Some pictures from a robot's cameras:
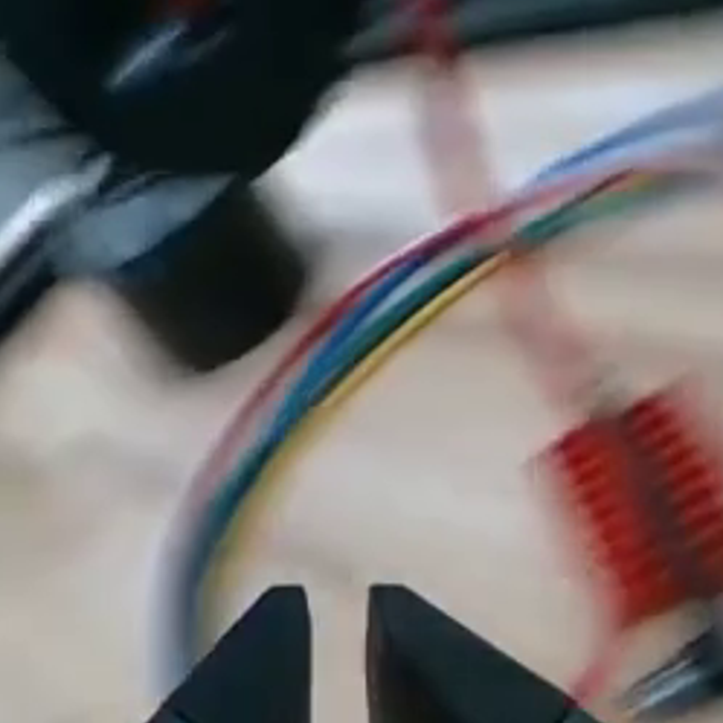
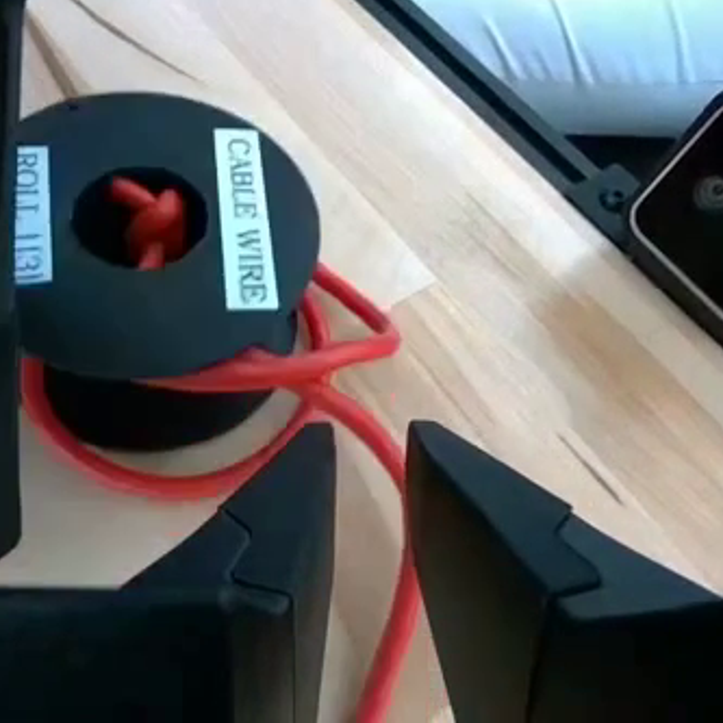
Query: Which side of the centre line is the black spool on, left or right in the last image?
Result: left
